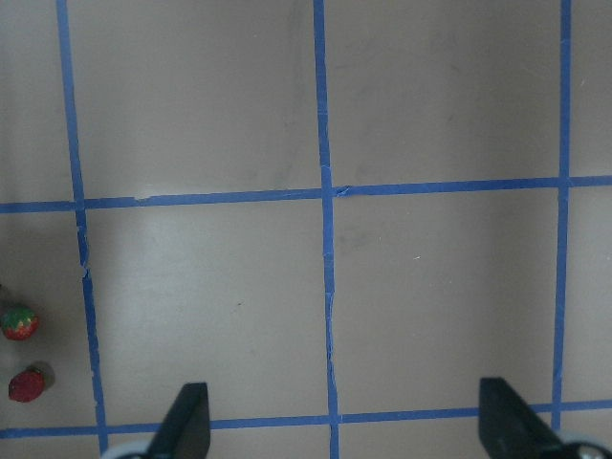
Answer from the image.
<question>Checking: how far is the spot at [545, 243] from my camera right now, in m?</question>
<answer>0.448</answer>
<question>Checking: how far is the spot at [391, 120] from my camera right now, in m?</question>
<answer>0.430</answer>
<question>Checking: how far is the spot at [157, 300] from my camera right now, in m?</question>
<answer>0.450</answer>
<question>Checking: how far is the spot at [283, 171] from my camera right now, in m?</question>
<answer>0.436</answer>
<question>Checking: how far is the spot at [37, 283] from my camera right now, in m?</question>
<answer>0.445</answer>
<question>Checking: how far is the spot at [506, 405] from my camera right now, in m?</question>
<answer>0.126</answer>
